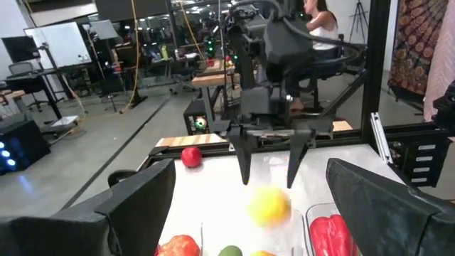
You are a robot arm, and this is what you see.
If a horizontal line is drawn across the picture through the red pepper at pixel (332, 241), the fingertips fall above it.
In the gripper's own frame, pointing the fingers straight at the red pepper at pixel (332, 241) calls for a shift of 13.9 cm to the right and 21.0 cm down.
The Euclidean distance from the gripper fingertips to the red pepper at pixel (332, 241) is 29.9 cm.
